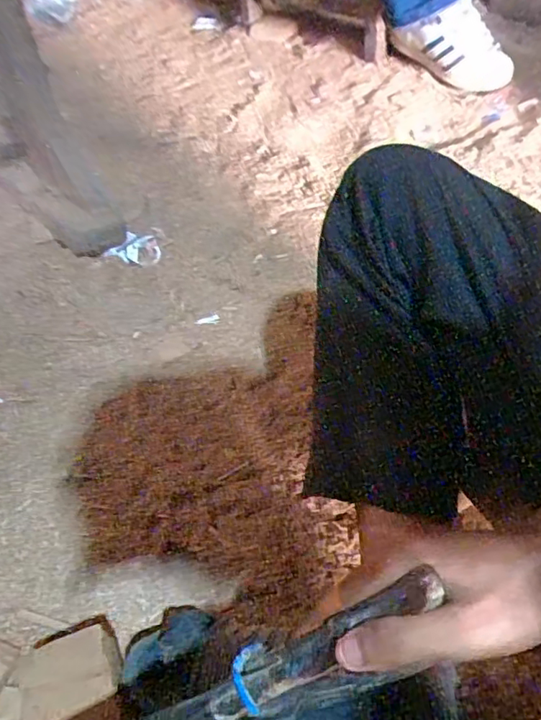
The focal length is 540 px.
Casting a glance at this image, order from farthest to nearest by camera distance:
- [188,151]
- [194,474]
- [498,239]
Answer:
[188,151]
[194,474]
[498,239]

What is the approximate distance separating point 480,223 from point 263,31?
4.105 ft

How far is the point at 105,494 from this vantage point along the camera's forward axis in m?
0.597

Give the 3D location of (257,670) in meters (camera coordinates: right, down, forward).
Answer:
(-0.007, 0.159, 0.279)

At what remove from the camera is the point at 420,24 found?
109.0 cm

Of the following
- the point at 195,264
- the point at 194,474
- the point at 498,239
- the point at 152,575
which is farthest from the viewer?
the point at 195,264

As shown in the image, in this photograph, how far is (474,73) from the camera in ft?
3.768

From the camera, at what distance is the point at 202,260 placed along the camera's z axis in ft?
2.809

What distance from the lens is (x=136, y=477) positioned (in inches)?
24.18

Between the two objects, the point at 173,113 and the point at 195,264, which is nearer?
the point at 195,264

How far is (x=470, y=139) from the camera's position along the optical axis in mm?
1087

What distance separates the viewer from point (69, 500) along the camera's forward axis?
59.3 cm

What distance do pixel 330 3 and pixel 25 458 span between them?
1311 mm

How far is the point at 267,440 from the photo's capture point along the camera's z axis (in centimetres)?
64.1

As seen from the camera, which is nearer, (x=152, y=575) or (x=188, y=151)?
(x=152, y=575)

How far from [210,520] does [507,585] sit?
1.235 feet

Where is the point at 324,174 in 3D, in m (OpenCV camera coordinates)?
(0.102, -0.348, 1.022)

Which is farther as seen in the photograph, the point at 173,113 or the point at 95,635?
the point at 173,113

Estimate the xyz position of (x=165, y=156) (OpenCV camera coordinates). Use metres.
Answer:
(-0.212, -0.410, 1.093)

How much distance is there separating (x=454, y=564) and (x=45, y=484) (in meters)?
0.485

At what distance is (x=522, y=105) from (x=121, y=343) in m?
0.977

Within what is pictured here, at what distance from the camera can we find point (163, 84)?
1326 millimetres

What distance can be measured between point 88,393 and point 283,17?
3.825 feet
